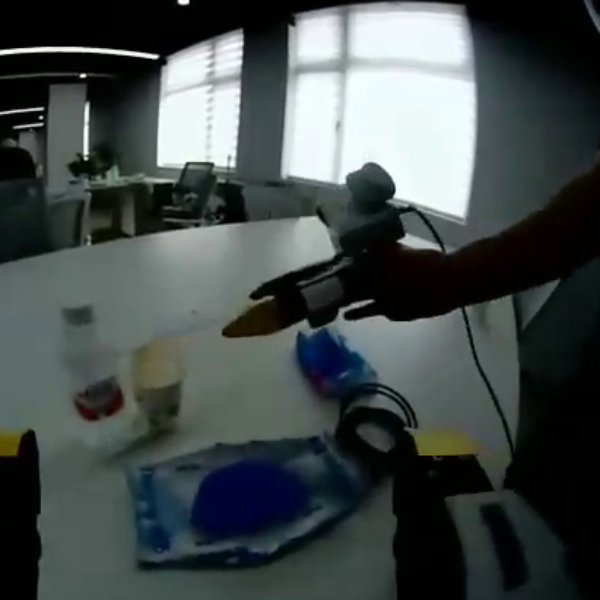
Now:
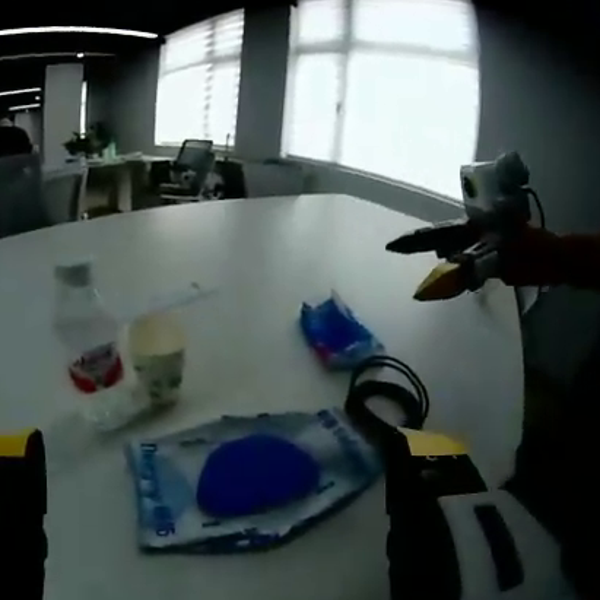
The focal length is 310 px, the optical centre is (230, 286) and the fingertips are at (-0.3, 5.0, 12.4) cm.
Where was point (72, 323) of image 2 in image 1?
[76, 358]
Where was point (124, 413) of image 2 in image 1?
[125, 440]
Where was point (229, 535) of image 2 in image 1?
[220, 552]
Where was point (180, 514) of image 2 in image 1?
[175, 533]
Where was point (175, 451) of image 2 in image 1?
[172, 475]
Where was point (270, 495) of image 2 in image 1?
[260, 517]
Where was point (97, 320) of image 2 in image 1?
[99, 354]
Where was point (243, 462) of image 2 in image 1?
[235, 485]
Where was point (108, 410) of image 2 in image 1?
[110, 437]
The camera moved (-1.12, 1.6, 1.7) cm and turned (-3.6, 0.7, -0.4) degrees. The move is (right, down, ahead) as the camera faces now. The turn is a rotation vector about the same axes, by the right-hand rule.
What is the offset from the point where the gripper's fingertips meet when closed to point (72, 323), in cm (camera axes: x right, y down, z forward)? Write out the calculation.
In image 1: (76, 358)
Lens distortion: too large to triangulate
Estimated depth ≈ 21.6 cm
Right of the camera ≈ -12.2 cm
Down from the camera ≈ 2.8 cm
Offset = (right, down, depth) - fingertips = (-12.2, 2.8, 21.6) - (-0.3, 5.0, 12.4) = (-11.9, -2.2, 9.2) cm
Between the fingers? no
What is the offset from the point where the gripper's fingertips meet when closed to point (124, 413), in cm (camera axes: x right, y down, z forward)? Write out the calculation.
In image 1: (125, 440)
Lens distortion: too large to triangulate
Estimated depth ≈ 28.1 cm
Right of the camera ≈ -10.7 cm
Down from the camera ≈ 12.8 cm
Offset = (right, down, depth) - fingertips = (-10.7, 12.8, 28.1) - (-0.3, 5.0, 12.4) = (-10.4, 7.8, 15.7) cm
Between the fingers? no
